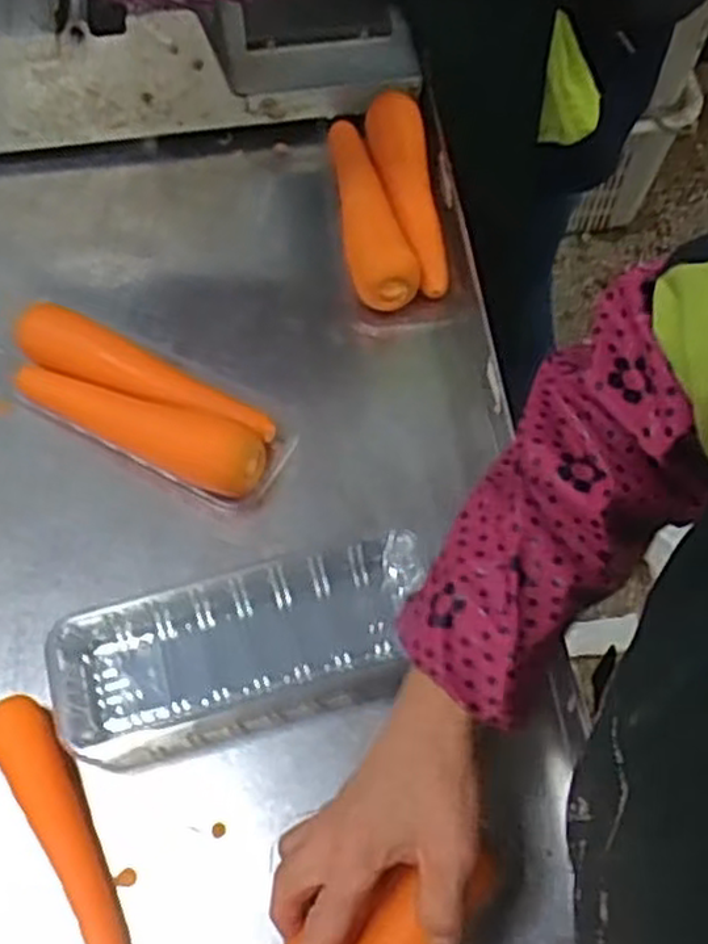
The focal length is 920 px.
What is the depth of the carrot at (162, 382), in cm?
66.1
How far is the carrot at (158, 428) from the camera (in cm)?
65.0
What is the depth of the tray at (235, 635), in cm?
58.0
